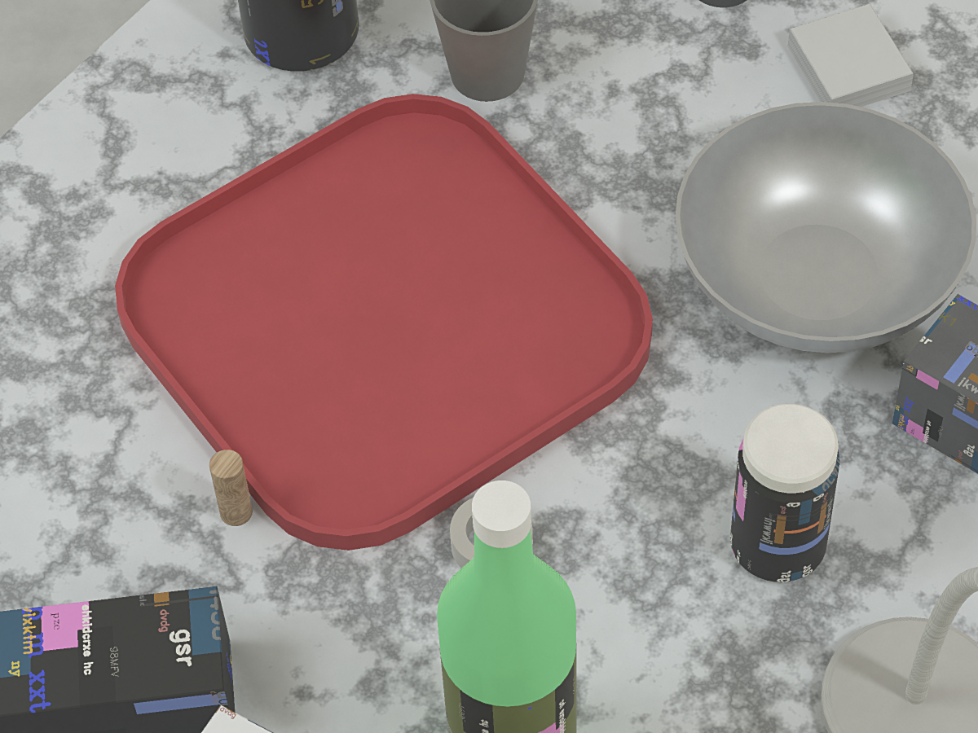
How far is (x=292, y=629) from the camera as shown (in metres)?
1.627

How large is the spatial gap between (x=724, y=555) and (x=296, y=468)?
11.11 inches

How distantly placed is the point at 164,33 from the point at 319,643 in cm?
52.1

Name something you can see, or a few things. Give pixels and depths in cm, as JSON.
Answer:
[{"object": "bowl", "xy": [825, 226], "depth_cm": 178.5}, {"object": "cup", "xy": [486, 53], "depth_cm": 180.4}]

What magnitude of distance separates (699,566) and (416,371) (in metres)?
0.235

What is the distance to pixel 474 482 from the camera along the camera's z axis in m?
1.671

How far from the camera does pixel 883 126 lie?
1.764 m

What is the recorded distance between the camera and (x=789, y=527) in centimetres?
157.2

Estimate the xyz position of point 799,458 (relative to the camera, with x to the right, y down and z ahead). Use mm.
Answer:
(184, 54, 1542)

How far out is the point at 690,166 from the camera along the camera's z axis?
174.0cm

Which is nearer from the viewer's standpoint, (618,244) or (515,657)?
(515,657)

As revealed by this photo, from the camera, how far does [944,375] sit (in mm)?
1629

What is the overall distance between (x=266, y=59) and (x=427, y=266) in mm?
216

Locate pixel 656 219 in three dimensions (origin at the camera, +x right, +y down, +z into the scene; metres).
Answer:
(0.116, -0.102, 1.797)

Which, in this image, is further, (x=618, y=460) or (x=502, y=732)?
(x=618, y=460)

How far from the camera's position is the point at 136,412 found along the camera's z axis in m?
1.721

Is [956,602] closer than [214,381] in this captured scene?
Yes

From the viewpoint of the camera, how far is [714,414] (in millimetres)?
1707
